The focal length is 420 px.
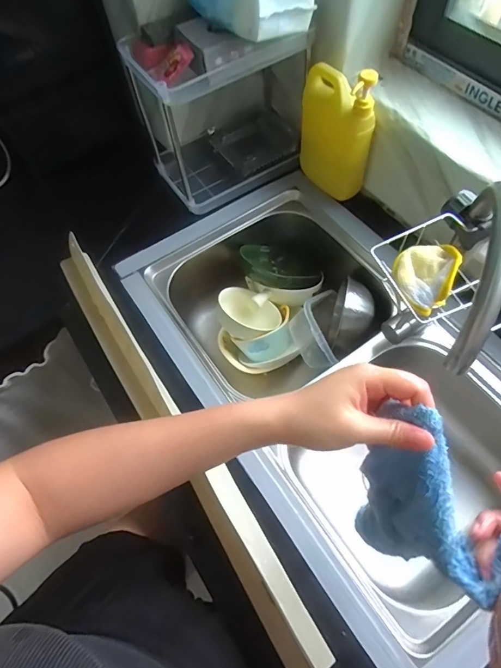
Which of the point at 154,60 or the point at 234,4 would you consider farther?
the point at 154,60

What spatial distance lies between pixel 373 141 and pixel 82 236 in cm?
71.3

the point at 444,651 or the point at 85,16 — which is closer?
the point at 444,651

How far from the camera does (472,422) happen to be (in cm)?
75.9

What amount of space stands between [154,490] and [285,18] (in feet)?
2.118

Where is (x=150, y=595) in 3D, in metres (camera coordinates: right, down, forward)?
(-0.101, 0.263, 0.421)

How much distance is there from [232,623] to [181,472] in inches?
12.23

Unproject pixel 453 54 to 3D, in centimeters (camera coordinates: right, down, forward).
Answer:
(32.7, -44.9, 67.6)

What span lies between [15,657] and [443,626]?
0.489 meters

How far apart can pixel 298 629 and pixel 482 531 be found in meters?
0.294

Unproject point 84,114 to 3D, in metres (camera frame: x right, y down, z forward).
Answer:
(-0.350, -0.463, 0.888)

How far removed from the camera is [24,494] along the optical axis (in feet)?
1.014

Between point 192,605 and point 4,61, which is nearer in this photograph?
point 192,605

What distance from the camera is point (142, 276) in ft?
2.606

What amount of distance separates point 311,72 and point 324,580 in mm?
782

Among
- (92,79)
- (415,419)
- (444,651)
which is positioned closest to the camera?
(415,419)

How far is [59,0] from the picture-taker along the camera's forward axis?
72.4 centimetres

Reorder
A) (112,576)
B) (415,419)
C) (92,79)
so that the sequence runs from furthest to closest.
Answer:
1. (92,79)
2. (112,576)
3. (415,419)

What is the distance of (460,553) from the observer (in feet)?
1.056

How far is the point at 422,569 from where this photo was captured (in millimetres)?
648

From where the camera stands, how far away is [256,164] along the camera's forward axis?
2.864 feet

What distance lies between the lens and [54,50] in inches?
31.08

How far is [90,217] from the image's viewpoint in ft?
3.323
